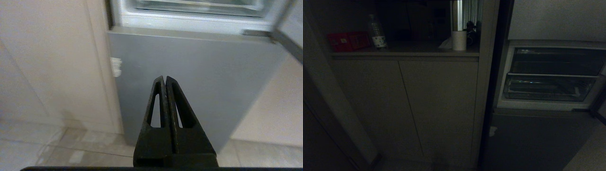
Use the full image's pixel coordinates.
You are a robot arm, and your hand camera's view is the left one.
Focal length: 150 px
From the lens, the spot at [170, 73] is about 65 cm away.
